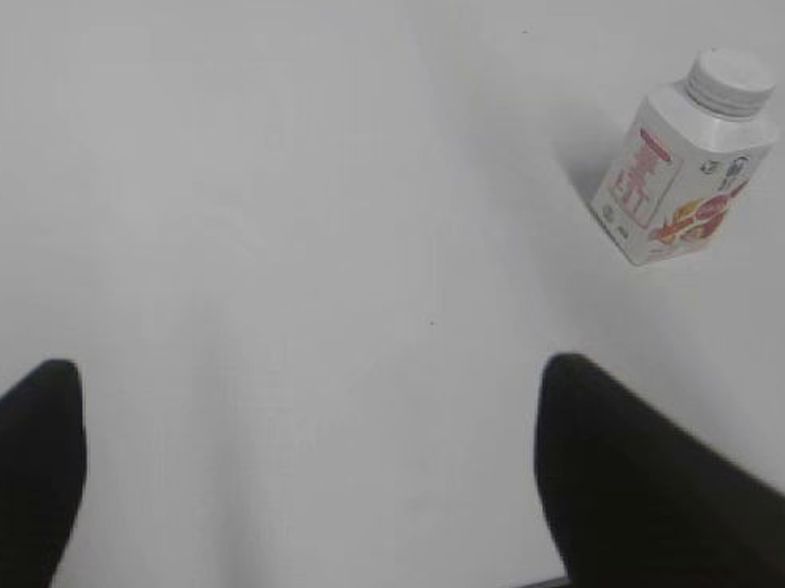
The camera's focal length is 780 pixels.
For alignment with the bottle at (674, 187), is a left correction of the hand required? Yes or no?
No.

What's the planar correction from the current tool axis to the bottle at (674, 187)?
Right: 0.193 m; down: 0.071 m.

